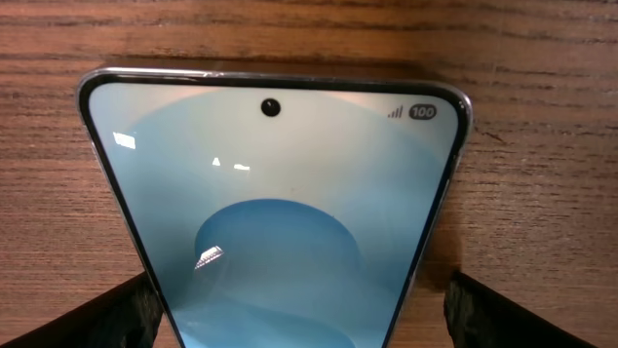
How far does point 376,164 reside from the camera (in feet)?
0.214

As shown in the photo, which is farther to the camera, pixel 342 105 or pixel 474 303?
pixel 474 303

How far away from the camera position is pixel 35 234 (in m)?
0.085

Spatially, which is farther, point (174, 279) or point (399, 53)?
point (174, 279)

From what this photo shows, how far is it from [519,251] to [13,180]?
131mm

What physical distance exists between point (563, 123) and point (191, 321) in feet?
0.361

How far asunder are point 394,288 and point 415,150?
44 millimetres

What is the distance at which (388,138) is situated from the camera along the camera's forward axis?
6.2cm

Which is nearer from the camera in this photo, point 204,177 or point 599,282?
point 204,177

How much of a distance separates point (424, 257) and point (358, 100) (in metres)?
0.054

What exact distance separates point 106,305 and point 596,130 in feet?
0.367

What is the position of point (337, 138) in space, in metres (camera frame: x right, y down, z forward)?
(0.006, -0.007, 0.062)

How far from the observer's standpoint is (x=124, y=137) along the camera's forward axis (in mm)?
63

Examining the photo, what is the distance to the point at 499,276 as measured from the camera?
0.309 feet

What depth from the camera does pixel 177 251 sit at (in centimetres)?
8.0

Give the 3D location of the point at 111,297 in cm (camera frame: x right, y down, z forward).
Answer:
(-4.6, 2.9, 7.3)

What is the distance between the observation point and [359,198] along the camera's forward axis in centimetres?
7.0

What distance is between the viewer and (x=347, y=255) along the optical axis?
80 mm

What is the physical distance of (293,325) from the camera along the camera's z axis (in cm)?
9.7

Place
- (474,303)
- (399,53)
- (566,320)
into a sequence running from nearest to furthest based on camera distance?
(399,53) < (474,303) < (566,320)

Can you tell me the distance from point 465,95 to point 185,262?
7.6 cm

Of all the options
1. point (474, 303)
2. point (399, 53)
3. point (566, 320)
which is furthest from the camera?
point (566, 320)

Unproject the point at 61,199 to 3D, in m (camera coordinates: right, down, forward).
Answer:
(-0.062, 0.006, 0.078)
